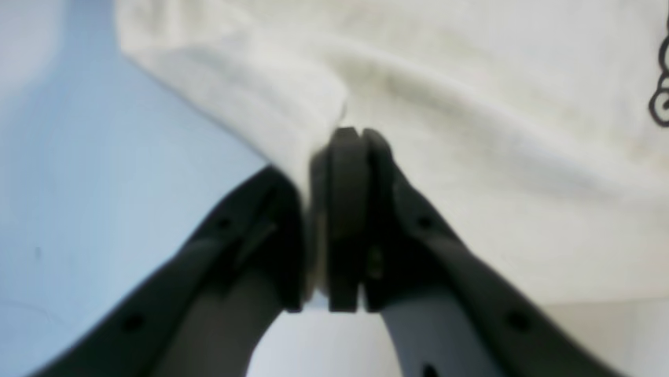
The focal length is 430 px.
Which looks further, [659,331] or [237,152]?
[659,331]

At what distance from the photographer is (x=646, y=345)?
0.229 meters

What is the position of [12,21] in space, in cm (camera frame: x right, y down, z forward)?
(-9.2, -4.8, 12.0)

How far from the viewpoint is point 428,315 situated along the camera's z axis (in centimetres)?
8.0

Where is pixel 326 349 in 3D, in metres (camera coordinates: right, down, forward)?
(-0.003, 0.062, 0.166)

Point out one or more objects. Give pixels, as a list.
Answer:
- T-shirt (487,53)

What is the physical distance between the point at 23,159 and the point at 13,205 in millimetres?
15

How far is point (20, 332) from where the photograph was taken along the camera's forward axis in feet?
0.447

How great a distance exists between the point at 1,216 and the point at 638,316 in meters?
0.278

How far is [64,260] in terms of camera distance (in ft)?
0.445

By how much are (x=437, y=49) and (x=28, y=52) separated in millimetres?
128

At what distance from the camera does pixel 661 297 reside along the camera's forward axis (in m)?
0.221

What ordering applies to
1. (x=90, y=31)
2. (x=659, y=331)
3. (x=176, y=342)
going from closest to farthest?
1. (x=176, y=342)
2. (x=90, y=31)
3. (x=659, y=331)

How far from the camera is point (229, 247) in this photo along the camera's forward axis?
80mm

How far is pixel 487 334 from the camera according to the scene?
0.062 m

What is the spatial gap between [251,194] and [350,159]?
2.4cm

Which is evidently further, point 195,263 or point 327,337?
point 327,337

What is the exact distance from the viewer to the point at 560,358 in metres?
0.058
